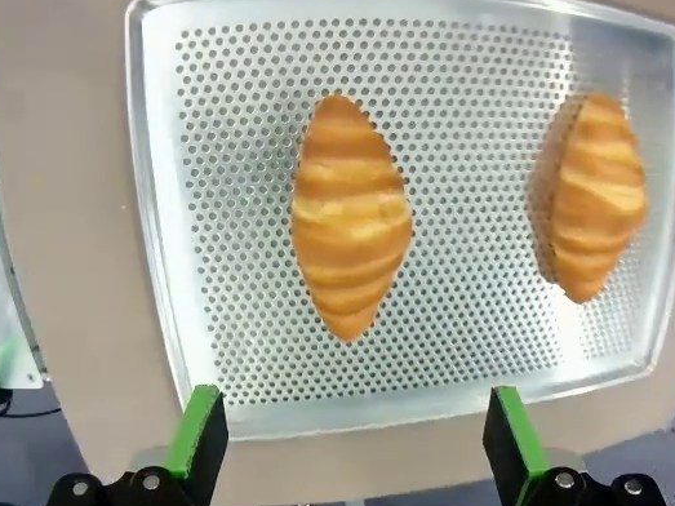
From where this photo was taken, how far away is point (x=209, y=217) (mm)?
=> 285
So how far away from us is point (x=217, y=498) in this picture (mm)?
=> 366
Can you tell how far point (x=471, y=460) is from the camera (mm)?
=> 379
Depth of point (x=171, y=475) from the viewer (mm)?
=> 89
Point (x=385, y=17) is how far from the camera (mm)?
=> 255
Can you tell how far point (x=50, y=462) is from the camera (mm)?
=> 1400
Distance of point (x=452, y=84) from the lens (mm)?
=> 273
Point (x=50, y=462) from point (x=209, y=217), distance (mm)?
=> 1691
